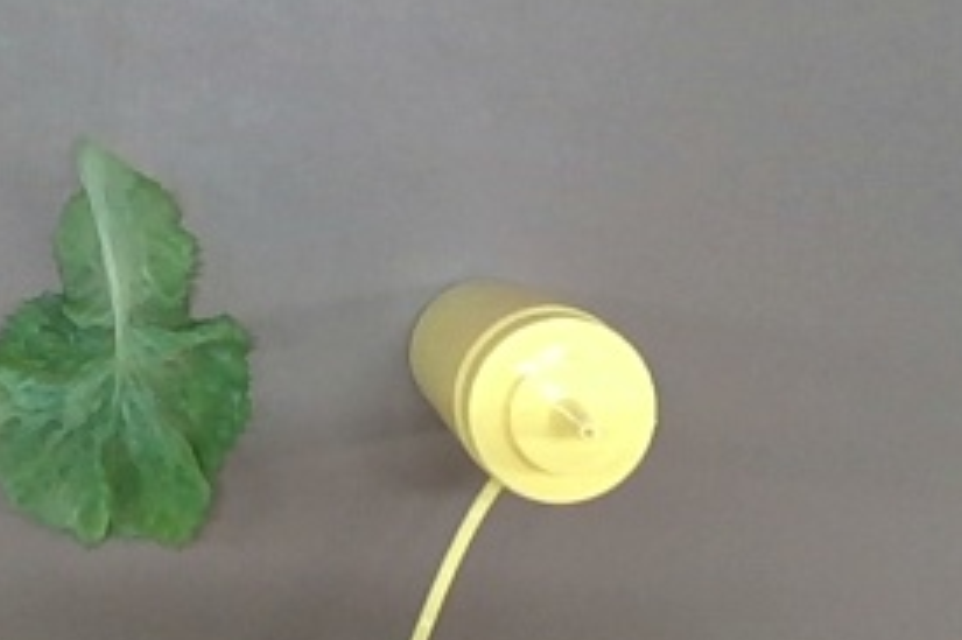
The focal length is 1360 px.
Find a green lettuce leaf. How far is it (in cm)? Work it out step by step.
Pixel: (113, 396)
Edge pixels: (51, 527), (188, 236)
Apparent span = √((188 − 51)² + (527 − 236)²) = 322 px
True span ≈ 14.1 cm
Depth = focal length × true span ÷ apparent span = 1360 × 14.1 ÷ 322 = 59.6 cm
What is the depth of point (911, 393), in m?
0.60
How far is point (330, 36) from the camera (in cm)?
58.8
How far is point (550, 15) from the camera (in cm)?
58.9
